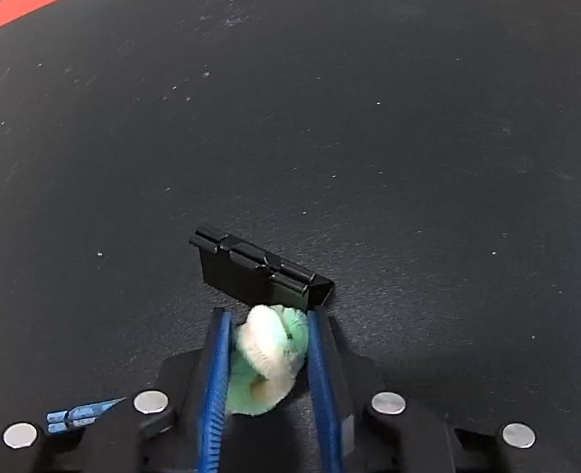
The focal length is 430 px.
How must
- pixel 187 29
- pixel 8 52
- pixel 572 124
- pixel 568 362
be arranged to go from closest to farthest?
1. pixel 568 362
2. pixel 572 124
3. pixel 187 29
4. pixel 8 52

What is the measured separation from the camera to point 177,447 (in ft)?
0.23

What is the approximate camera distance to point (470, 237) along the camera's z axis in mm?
131

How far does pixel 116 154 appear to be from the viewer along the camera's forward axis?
0.18 meters

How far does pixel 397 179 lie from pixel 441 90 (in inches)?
1.82

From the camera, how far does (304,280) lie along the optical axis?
0.386ft

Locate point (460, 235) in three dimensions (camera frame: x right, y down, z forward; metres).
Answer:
(0.055, 0.000, 0.132)

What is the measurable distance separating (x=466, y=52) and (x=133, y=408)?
0.589ft

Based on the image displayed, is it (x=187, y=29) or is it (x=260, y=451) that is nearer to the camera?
(x=260, y=451)

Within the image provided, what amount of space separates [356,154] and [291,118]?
0.03 metres

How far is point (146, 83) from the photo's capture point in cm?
19.8

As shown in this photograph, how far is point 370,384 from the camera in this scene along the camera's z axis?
0.09 metres

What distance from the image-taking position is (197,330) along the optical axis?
13.8 cm

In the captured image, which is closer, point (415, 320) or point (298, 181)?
point (415, 320)

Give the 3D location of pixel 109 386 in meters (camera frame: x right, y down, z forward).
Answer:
(-0.062, 0.053, 0.134)

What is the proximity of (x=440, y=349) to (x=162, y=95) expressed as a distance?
161 mm

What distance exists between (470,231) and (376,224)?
0.03 metres

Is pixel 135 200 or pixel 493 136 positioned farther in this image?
pixel 135 200

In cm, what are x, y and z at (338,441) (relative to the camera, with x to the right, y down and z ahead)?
(0.9, 3.8, 7.4)

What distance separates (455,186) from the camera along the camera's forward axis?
14.0 cm

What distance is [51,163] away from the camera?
7.46 inches

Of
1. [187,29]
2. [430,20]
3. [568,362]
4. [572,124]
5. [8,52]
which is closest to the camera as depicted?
[568,362]

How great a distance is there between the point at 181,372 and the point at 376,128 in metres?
0.11
